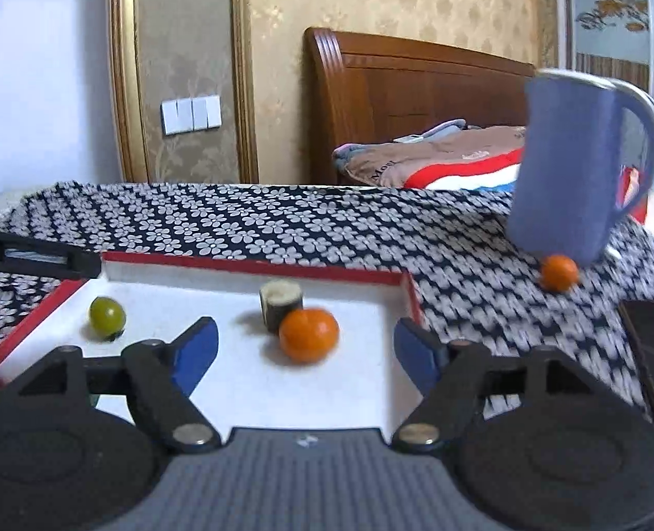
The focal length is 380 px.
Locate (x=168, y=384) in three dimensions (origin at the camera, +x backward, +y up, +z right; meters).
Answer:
(-0.073, -0.025, -0.032)

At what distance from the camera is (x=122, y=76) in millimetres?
807

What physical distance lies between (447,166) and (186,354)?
3.666 ft

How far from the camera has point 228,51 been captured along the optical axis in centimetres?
96.8

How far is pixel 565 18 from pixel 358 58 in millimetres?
2578

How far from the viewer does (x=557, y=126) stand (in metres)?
0.378

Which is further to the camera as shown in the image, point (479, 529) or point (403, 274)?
point (403, 274)

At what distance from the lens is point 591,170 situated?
36.7 centimetres

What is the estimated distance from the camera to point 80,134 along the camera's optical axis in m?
0.886

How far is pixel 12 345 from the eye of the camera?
238 millimetres

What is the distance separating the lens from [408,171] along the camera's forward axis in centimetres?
104.4

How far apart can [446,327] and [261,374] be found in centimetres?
16.0

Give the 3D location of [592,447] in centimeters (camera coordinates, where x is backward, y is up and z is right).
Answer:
(-4.8, -3.1, 4.4)

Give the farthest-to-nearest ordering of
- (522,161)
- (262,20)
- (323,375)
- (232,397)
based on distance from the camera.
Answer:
(262,20)
(522,161)
(323,375)
(232,397)

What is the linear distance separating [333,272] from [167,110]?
849mm

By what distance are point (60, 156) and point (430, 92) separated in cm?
138.5

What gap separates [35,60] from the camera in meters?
0.708

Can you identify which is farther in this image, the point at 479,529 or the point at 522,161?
the point at 522,161

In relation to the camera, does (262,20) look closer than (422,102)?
Yes

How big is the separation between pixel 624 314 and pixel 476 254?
19.7cm

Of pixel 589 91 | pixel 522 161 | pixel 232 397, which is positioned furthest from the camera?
pixel 522 161

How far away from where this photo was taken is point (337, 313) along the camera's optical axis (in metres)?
0.339

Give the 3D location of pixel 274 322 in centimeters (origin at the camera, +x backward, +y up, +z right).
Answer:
(-30.8, -4.6, -4.2)
